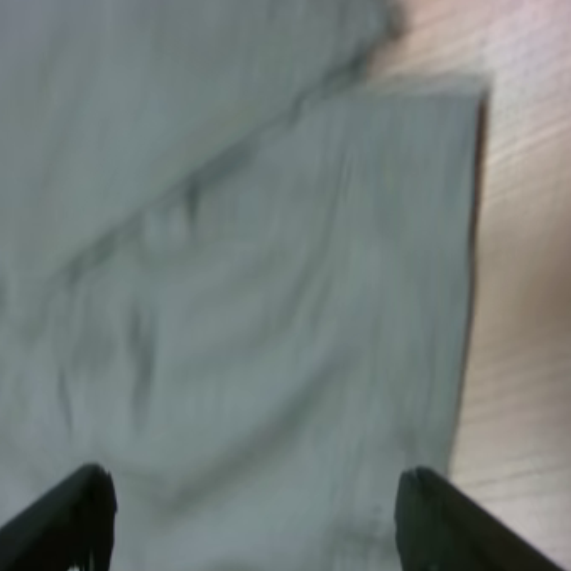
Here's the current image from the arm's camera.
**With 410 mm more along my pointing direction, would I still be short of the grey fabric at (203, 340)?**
no

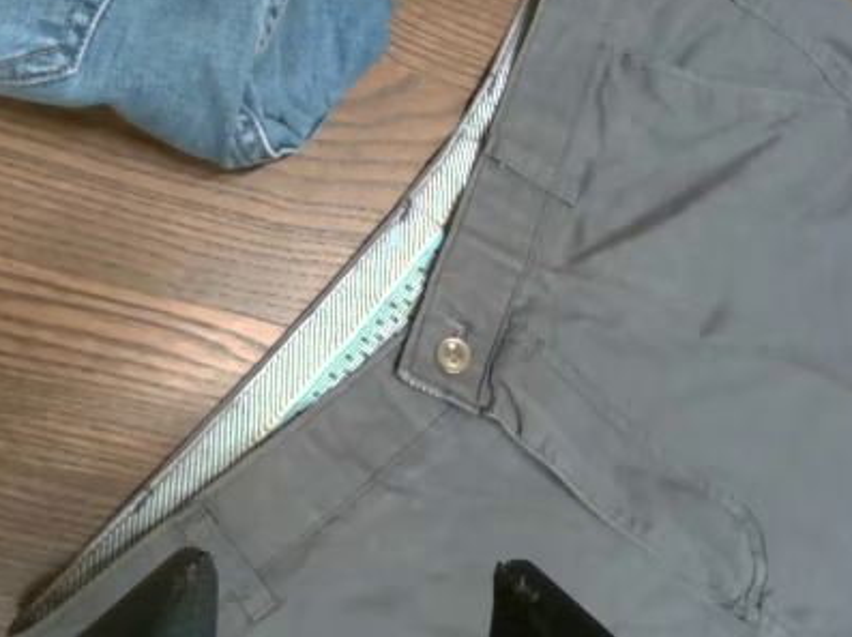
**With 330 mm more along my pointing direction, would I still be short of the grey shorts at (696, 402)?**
no

